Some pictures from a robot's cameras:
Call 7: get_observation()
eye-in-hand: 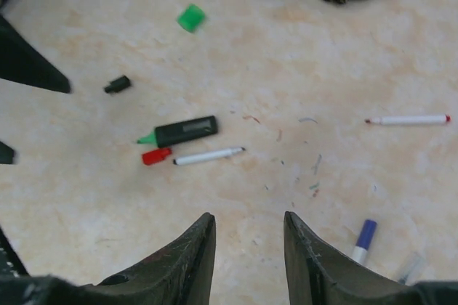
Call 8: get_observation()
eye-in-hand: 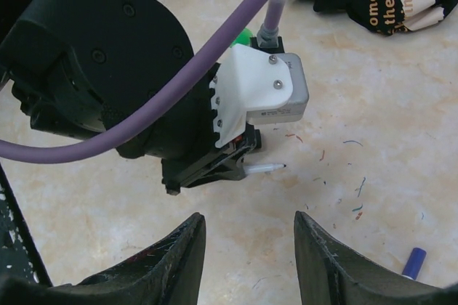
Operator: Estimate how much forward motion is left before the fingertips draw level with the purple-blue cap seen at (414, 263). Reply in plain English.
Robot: 4.7 cm along the approach axis.
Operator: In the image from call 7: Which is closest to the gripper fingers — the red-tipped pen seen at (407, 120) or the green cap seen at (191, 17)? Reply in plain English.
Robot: The closer one is the red-tipped pen.
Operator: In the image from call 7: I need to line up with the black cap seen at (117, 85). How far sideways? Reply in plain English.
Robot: Just about 17.7 cm to the left.
